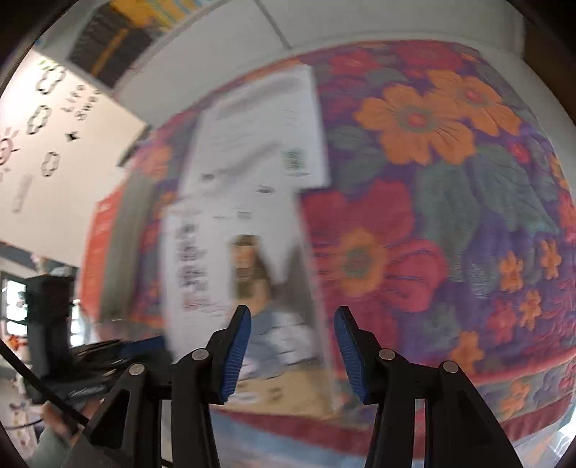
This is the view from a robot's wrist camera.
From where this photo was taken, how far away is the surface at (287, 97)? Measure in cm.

roughly 21.0 cm

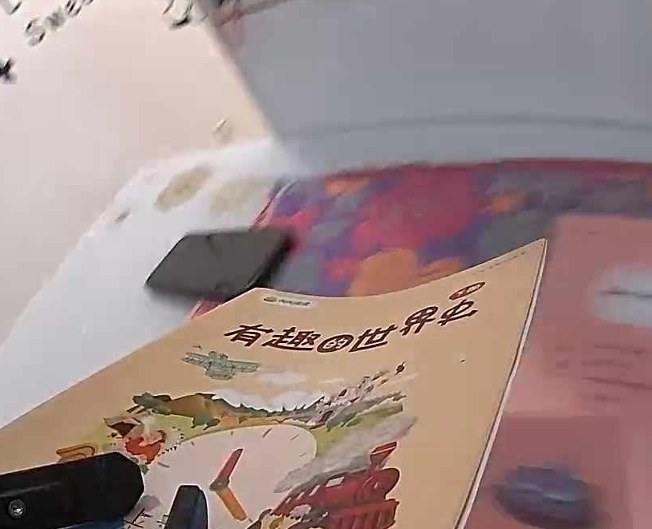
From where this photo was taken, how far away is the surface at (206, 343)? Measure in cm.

roughly 21.3 cm

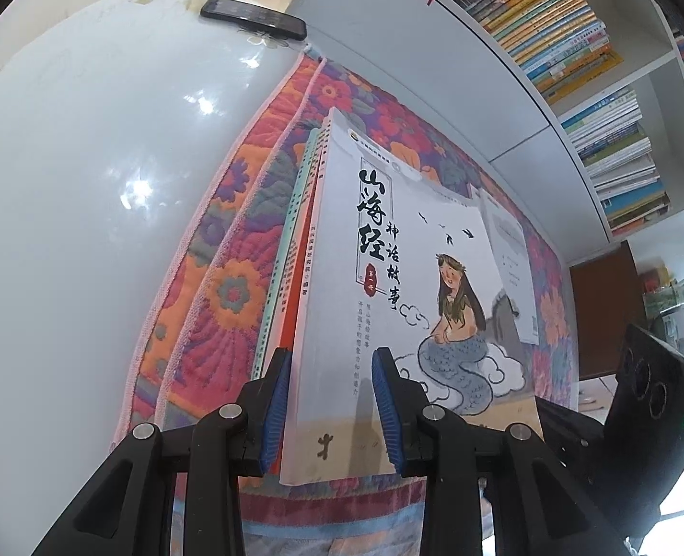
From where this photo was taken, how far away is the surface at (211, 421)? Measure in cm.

roughly 7.0 cm

